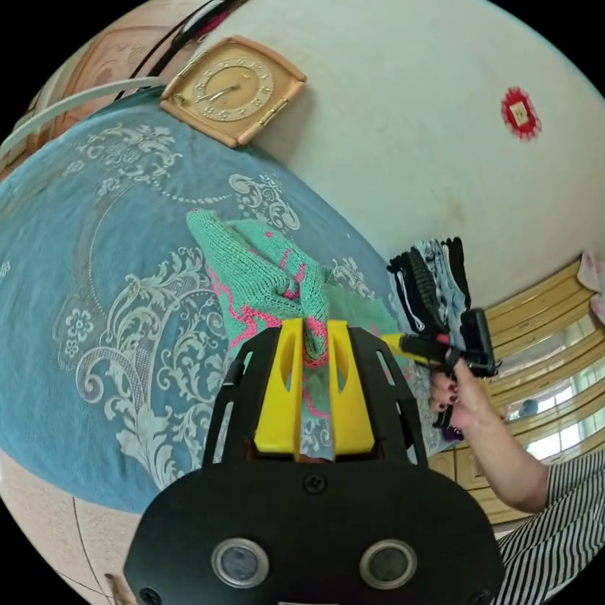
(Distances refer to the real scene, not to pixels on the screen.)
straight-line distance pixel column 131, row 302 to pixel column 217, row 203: 41cm
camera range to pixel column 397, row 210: 119cm
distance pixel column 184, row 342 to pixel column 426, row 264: 134cm
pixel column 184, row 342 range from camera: 34cm
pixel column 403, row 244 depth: 138cm
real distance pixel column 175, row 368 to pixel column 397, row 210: 141cm
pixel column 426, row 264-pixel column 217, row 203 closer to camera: pixel column 217, row 203
